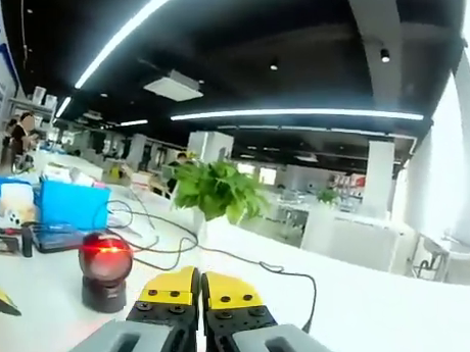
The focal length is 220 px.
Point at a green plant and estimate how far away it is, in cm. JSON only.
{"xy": [218, 190], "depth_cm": 73.3}
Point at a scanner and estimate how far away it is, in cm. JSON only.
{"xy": [104, 269], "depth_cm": 27.6}
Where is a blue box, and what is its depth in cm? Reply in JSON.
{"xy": [71, 204], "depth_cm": 52.9}
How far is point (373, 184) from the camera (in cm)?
395.0
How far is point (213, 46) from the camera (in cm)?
272.9
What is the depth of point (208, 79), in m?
3.684
